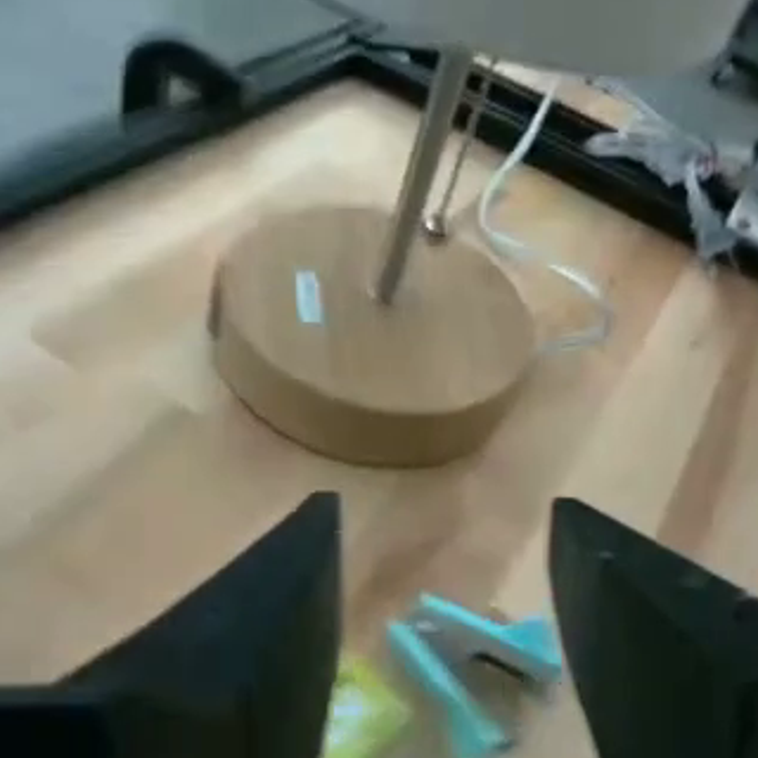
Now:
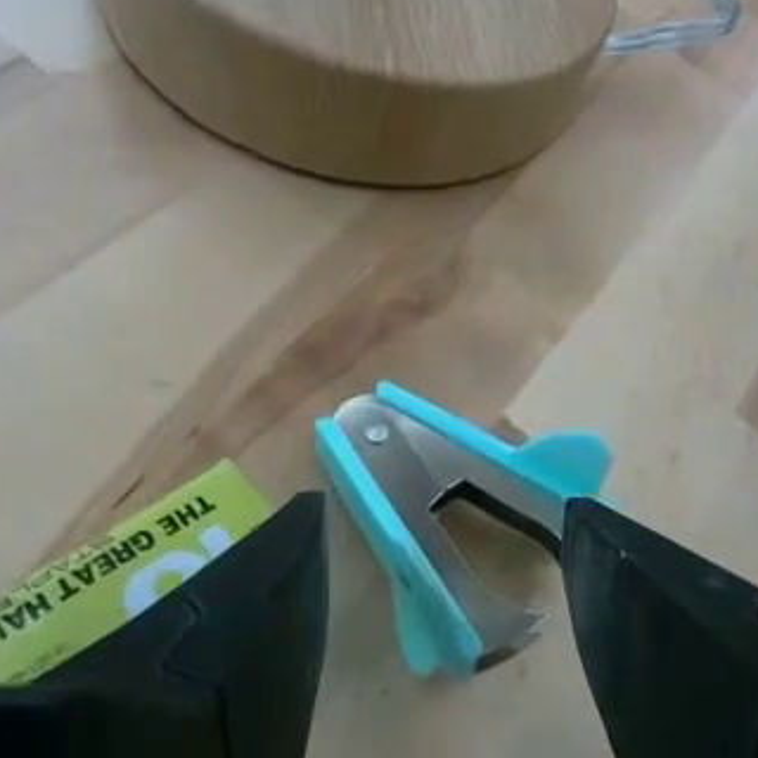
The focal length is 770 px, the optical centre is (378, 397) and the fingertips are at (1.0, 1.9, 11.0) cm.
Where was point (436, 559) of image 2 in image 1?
[467, 693]
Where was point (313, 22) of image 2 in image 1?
[360, 386]
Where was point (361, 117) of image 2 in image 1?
[391, 434]
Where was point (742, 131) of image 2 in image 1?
[624, 393]
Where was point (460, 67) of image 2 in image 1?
[444, 402]
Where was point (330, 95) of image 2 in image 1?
[374, 425]
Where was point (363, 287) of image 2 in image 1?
[403, 534]
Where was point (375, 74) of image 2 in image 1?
[399, 413]
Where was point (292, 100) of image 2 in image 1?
[351, 428]
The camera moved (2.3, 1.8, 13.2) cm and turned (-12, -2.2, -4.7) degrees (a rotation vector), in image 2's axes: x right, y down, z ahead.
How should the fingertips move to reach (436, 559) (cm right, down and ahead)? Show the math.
Match in image 1: (467, 693)
Lens distortion: small, but the shift is too small to rely on once the turn is undone
Estimated depth ≈ 13.8 cm
Right of the camera = (x - centre x) * depth / focal length = (436 - 378) * 13.8 / 770 = 1.0 cm
Down from the camera = (y - centre y) * depth / focal length = (559 - 397) * 13.8 / 770 = 2.9 cm
From the fingertips = (right, down, depth) - fingertips = (1.0, 2.9, 13.8) - (1.0, 1.9, 11.0) = (0.0, 1.0, 2.8) cm
Between the fingers? no
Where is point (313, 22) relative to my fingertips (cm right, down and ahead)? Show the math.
Match in image 1: (360, 386)
Lens distortion: small
Corrected for the turn = (360, 386) rotated by (12, 2.2, 4.7) degrees = (397, 222)
Disparity in y = 222 - 22 = 200 px
Pixels from centre = 222 - 397 = -175 px
Depth = (focal length * move down - pixels from centre * move ahead) / disparity = (770 * 1.8 - (-175) * 13.2) / 200 = (1386 - (-2310)) / 200 = 3696 / 200 = 18.5 cm
Right of the camera = (x - centre x) * depth / focal length = (313 - 378) * 18.5 / 770 = -1.6 cm
Down from the camera = (y - centre y) * depth / focal length = (22 - 397) * 18.5 / 770 = -9.0 cm
From the fingertips = (right, down, depth) - fingertips = (-1.6, -9.0, 18.5) - (1.0, 1.9, 11.0) = (-2.6, -10.9, 7.5) cm
Between the fingers? no
